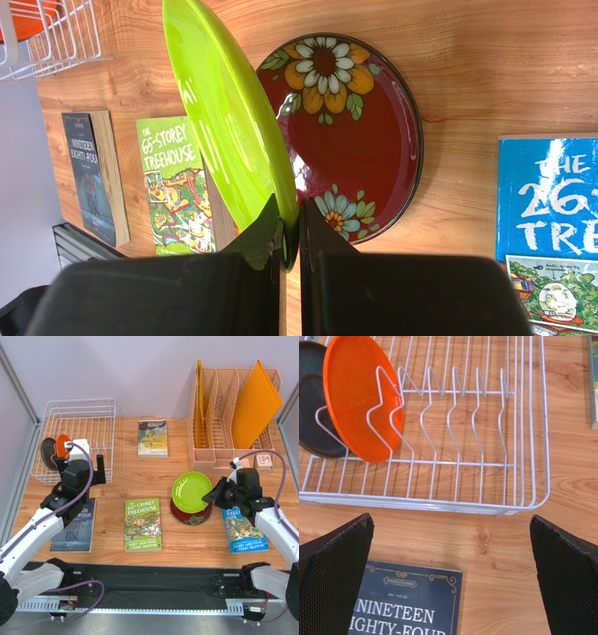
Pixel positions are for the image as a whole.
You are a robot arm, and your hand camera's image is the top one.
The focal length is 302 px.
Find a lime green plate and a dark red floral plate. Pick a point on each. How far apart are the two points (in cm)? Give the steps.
Lime green plate: at (224, 112), depth ≈ 18.1 cm
Dark red floral plate: at (351, 133), depth ≈ 21.6 cm
Gap in the image plane ≈ 8.3 cm
Depth gap = 21.6 − 18.1 = 3.5 cm
Straight-line distance = √(gap in the image plane² + depth gap²) = √(8.3² + 3.5²) = 9.0 cm
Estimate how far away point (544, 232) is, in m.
0.15
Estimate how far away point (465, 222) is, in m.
0.19
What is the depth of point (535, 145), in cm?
14.7
